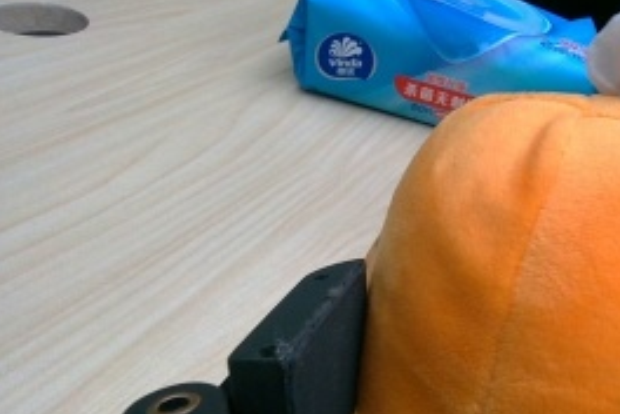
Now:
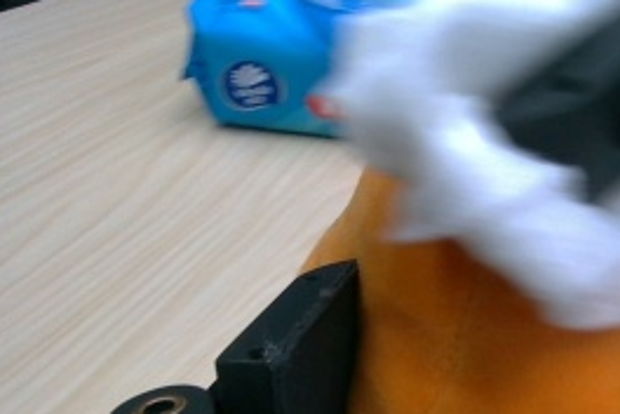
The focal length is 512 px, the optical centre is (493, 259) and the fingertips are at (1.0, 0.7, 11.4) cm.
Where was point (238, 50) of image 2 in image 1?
[341, 22]
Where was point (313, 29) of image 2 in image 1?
[415, 15]
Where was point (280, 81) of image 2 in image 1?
[373, 57]
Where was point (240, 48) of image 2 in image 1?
[343, 20]
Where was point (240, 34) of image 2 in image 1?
[346, 8]
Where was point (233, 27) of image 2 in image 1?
[340, 0]
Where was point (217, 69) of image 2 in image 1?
[316, 36]
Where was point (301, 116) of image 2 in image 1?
[386, 93]
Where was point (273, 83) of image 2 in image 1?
[364, 58]
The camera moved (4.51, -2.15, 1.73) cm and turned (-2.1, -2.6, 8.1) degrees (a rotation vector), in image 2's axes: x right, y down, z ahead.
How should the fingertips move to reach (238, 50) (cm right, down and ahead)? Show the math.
Match in image 1: (341, 22)
Lens distortion: small
Corrected for the turn = (341, 22) rotated by (2.1, 2.6, -8.1) degrees = (330, 25)
Parallax in x = 330 - 238 = 92 px
Pixels from centre = 330 - 493 = -163 px
Depth = (focal length * move right - pixels from centre * move ahead) / parallax = (512 * 4.51 - (-163) * 1.73) / 92 = (2309.12 - (-281.99)) / 92 = 2591.11 / 92 = 28.2 cm
Right of the camera ≈ -14.2 cm
Down from the camera ≈ -11.6 cm
Offset = (right, down, depth) - fingertips = (-14.2, -11.6, 28.2) - (1.0, 0.7, 11.4) = (-15.2, -12.3, 16.8) cm
Between the fingers? no
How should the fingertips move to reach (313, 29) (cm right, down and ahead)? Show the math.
Match in image 1: (415, 15)
Lens distortion: small
Corrected for the turn = (415, 15) rotated by (2.1, 2.6, -8.1) degrees = (402, 6)
Parallax in x = 402 - 313 = 89 px
Pixels from centre = 402 - 493 = -91 px
Depth = (focal length * move right - pixels from centre * move ahead) / parallax = (512 * 4.51 - (-91) * 1.73) / 89 = (2309.12 - (-157.43)) / 89 = 2466.55 / 89 = 27.7 cm
Right of the camera ≈ -9.9 cm
Down from the camera ≈ -12.6 cm
Offset = (right, down, depth) - fingertips = (-9.9, -12.6, 27.7) - (1.0, 0.7, 11.4) = (-10.9, -13.3, 16.3) cm
Between the fingers? no
